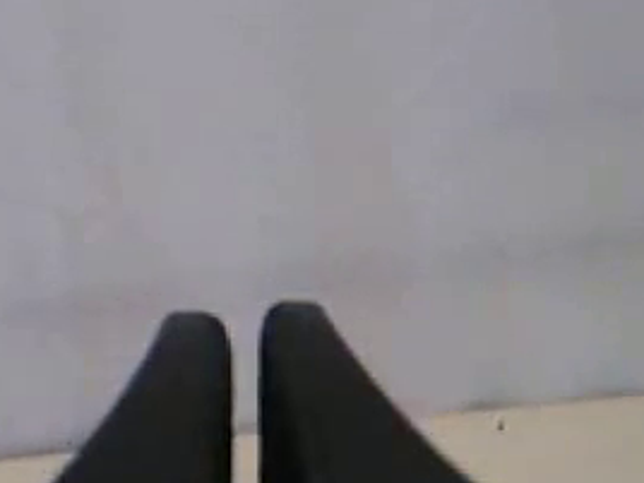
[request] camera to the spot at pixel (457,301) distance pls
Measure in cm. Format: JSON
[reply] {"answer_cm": 75.2}
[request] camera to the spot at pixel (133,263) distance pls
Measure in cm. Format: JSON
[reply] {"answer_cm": 73.0}
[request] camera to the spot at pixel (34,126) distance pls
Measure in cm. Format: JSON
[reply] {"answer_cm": 68.4}
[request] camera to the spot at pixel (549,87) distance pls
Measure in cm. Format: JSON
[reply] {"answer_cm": 68.6}
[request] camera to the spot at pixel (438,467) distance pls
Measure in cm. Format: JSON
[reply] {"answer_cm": 8.7}
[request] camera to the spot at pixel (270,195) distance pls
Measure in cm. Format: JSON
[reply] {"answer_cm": 71.2}
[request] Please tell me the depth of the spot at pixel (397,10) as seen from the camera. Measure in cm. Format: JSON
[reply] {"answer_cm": 66.0}
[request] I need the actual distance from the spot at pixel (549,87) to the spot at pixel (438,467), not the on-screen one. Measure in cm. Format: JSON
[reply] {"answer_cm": 61.9}
